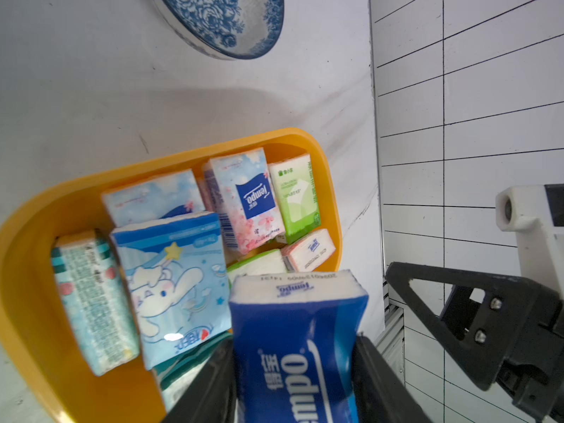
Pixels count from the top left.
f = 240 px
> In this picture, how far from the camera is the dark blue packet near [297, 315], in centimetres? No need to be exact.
Approximately 8 cm
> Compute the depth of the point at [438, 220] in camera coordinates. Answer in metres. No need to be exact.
Approximately 0.45 m
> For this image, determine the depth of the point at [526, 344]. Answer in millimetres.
Approximately 119 mm
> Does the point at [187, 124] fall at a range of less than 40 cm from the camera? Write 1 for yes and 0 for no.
1
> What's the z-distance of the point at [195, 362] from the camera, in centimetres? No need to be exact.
Approximately 16 cm
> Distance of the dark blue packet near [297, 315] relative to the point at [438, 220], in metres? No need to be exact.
Approximately 0.48 m
